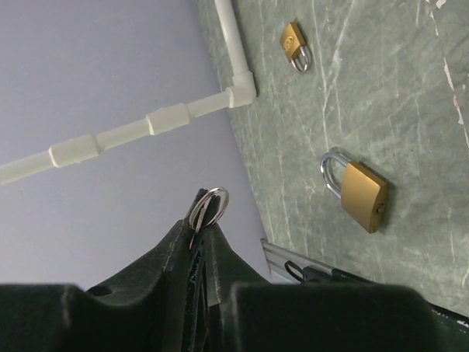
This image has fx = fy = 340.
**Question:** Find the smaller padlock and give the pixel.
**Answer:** (293,37)

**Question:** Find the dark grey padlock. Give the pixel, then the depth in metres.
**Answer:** not found

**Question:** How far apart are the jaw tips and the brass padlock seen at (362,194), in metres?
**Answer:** 0.263

